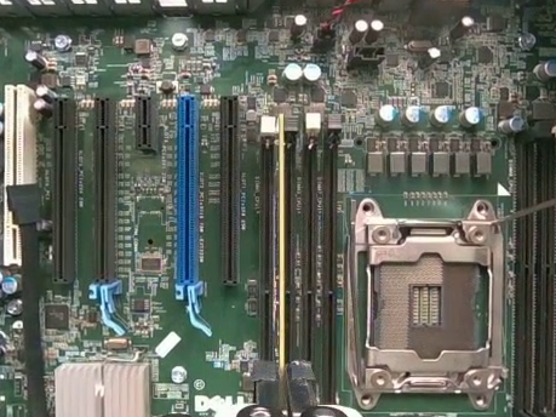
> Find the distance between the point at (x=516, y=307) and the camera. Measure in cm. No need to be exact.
24 centimetres
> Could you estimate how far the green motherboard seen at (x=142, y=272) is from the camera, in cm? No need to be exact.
23 centimetres
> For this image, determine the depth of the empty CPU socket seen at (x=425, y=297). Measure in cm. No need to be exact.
24 centimetres
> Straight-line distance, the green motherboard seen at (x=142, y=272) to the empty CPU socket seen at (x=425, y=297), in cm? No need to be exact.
14 centimetres
